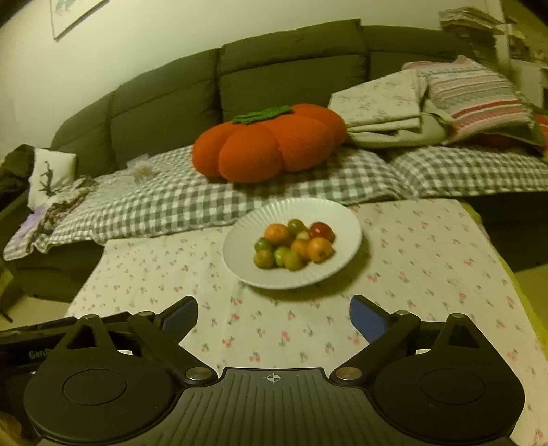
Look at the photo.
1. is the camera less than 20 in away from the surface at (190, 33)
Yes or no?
no
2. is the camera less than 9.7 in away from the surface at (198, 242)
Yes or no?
no
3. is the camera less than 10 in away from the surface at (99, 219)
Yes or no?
no
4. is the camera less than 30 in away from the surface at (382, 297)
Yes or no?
yes
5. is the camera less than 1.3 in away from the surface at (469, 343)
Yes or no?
no
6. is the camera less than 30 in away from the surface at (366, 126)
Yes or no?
yes
